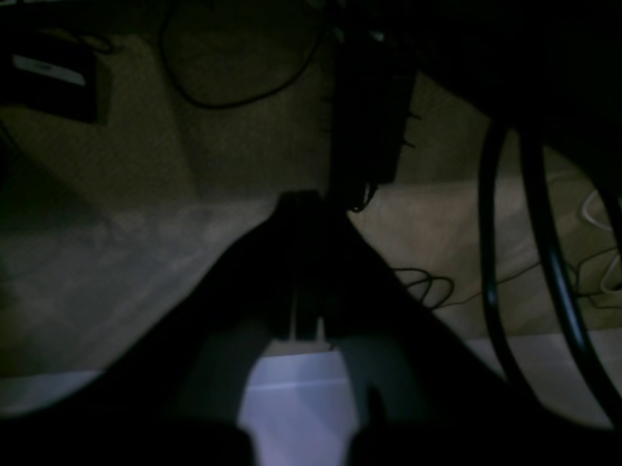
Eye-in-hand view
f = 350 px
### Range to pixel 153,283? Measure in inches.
35.9

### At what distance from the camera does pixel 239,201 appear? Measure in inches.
29.9

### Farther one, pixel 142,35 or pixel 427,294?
pixel 427,294

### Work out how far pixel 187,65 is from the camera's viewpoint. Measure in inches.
22.3

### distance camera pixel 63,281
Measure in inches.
34.8

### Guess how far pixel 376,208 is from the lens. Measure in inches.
32.2

